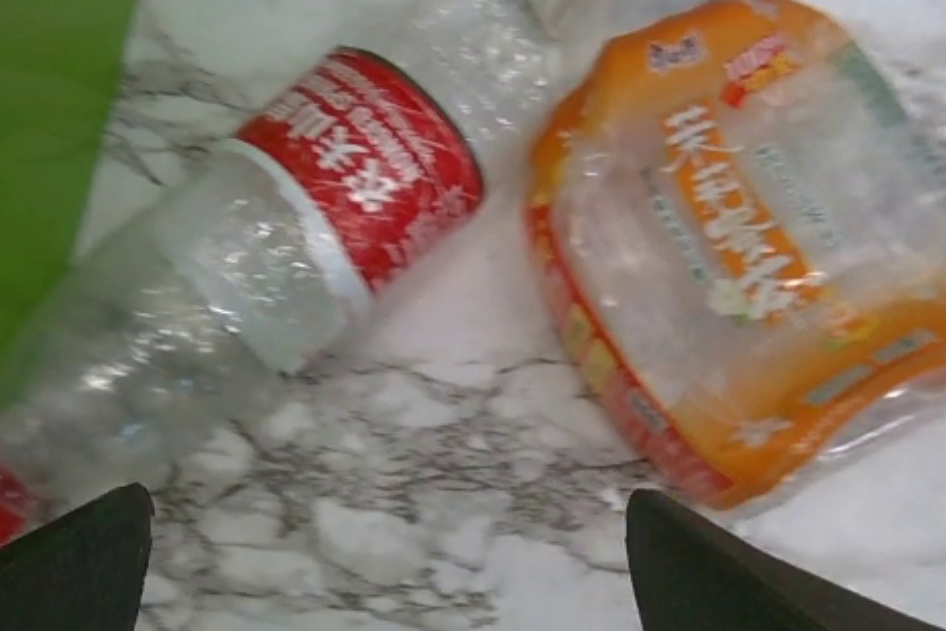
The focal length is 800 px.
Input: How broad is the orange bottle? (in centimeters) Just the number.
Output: 12.1
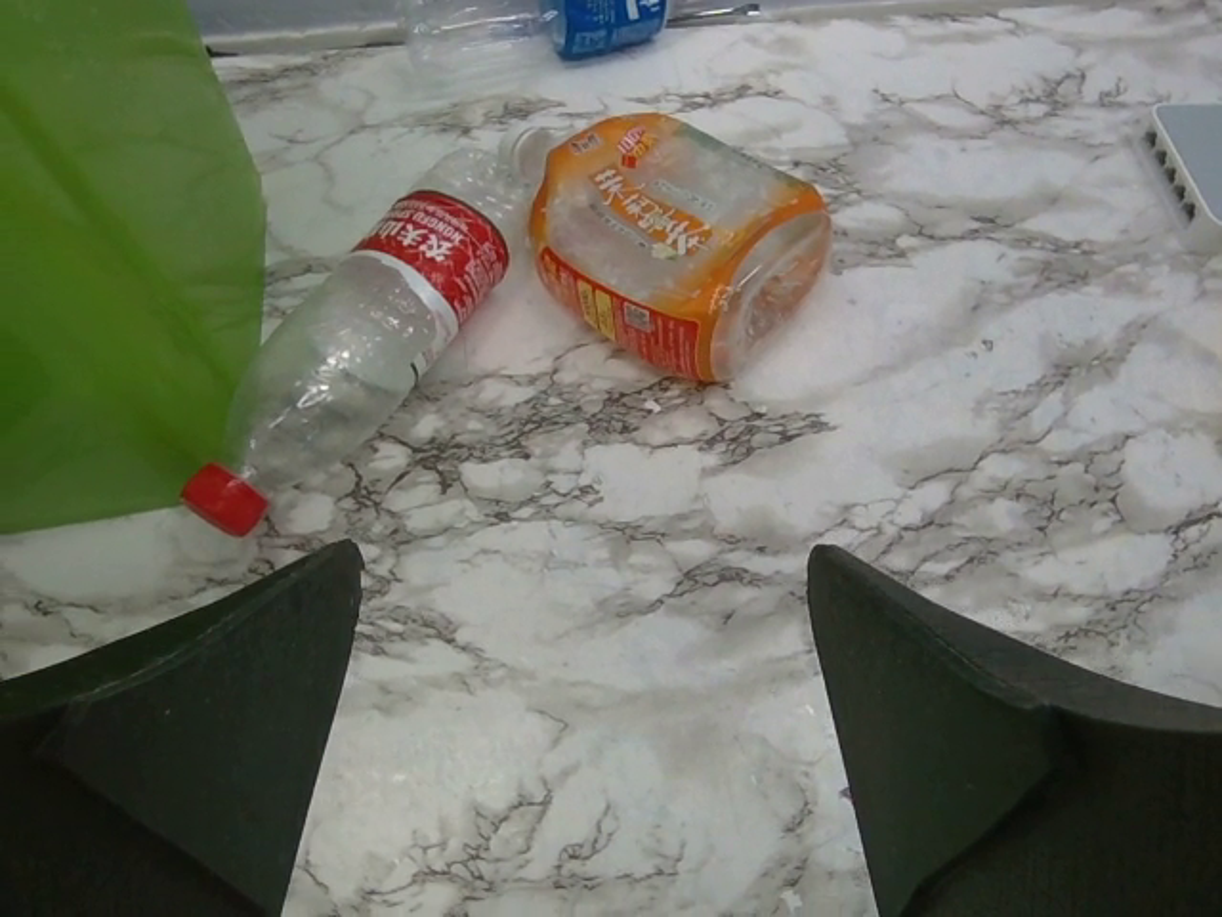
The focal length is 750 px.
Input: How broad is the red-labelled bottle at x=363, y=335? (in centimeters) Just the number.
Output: 6.3
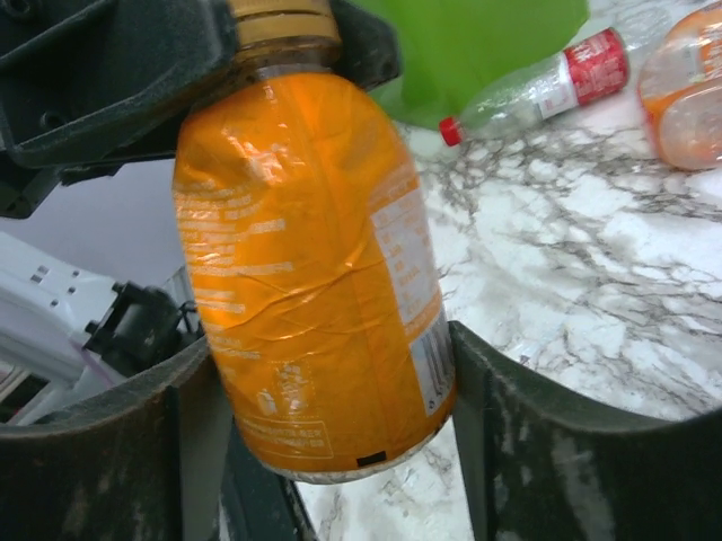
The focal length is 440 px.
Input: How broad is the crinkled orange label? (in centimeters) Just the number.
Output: 5.8
